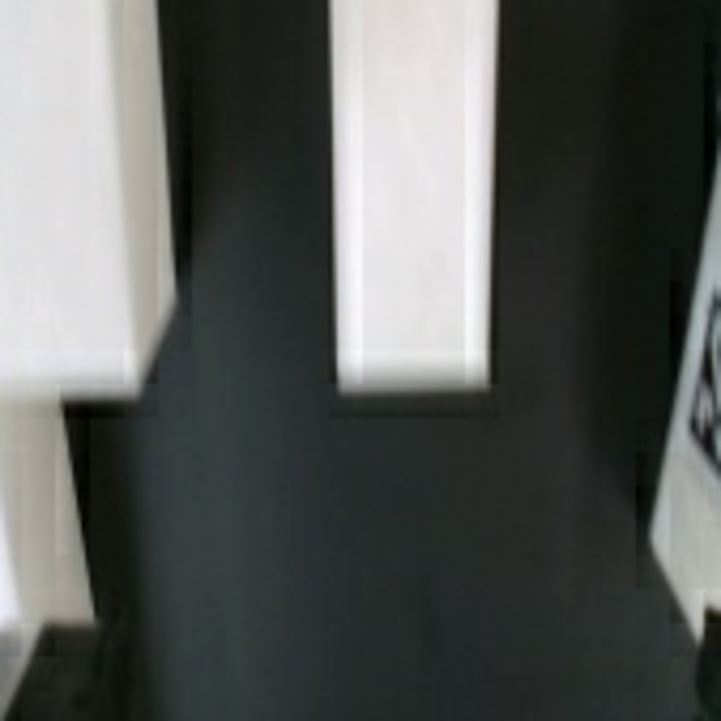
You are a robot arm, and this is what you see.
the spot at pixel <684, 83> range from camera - 15.5 cm
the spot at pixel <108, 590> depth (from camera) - 18.2 cm
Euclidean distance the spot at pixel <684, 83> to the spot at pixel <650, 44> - 1.0 cm
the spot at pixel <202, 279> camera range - 16.4 cm
